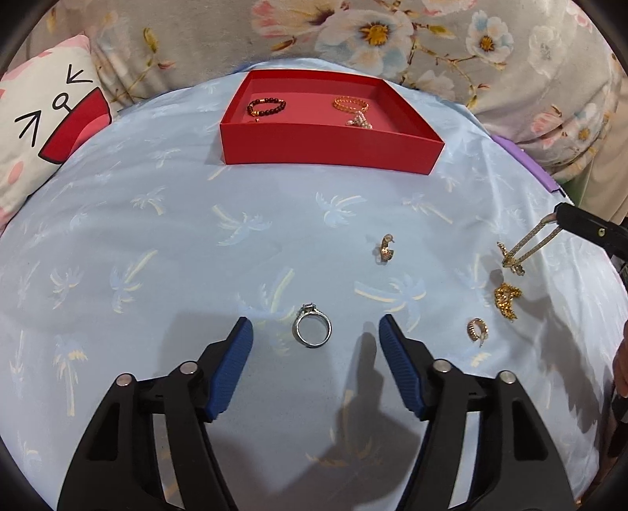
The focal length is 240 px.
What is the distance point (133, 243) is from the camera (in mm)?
151

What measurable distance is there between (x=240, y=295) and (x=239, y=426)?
7.6 cm

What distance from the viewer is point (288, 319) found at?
0.132 m

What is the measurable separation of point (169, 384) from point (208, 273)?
9.1cm

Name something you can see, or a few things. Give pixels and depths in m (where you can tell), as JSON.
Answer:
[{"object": "dark bead bracelet", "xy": [266, 107]}, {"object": "red tray", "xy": [329, 146], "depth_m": 0.224}, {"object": "gold bangle", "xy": [351, 105]}, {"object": "silver ring", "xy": [313, 327]}, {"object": "gold chain", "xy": [506, 300]}, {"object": "cat-face pillow", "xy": [44, 130]}]

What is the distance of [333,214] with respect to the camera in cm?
19.4

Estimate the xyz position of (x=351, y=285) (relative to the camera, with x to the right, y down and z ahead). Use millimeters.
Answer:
(24, 19, 152)

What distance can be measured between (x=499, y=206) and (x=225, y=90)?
0.498 m

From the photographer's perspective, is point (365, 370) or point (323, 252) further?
point (323, 252)

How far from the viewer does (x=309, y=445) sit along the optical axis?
0.089m

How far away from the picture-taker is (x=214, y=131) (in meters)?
0.282

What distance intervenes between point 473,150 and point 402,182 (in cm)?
27.1

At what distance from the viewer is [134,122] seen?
28.0cm

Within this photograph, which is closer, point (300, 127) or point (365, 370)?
point (365, 370)

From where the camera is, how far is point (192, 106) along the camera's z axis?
1.070 ft

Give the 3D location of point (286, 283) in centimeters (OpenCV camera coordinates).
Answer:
(-1.7, 1.7, 14.7)

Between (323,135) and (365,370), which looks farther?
(323,135)

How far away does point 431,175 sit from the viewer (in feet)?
0.868
